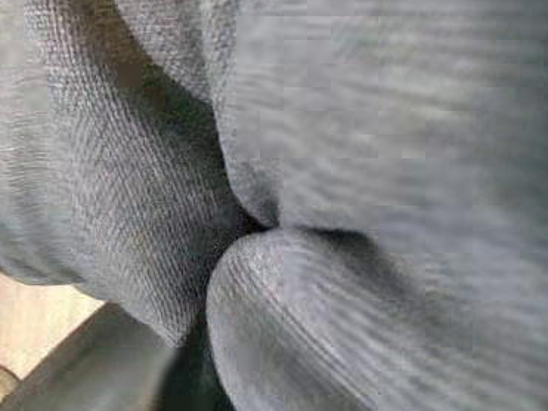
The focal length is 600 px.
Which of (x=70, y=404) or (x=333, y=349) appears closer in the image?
(x=333, y=349)

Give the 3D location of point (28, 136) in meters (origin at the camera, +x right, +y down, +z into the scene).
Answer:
(-0.040, -0.011, 0.098)

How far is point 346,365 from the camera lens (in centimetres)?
6.2

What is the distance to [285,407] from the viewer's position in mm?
67

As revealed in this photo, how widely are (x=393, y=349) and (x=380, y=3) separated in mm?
36

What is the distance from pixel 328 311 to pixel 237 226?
24 millimetres

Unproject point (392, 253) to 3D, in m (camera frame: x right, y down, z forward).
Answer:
(0.013, 0.005, 0.065)

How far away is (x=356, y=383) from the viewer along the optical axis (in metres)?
0.06

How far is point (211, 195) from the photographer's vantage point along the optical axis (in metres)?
0.08

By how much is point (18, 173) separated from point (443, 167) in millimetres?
81

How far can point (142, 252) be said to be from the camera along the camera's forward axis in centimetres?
8.6

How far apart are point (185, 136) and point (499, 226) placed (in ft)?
0.13

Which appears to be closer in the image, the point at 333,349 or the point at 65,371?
the point at 333,349

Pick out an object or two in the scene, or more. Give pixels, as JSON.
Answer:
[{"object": "grey fabric", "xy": [240, 225]}]

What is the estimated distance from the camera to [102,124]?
77 millimetres

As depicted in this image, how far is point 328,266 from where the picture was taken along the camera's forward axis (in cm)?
6.3

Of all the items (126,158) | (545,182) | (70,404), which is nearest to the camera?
(545,182)

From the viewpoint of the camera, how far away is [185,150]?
3.07 inches
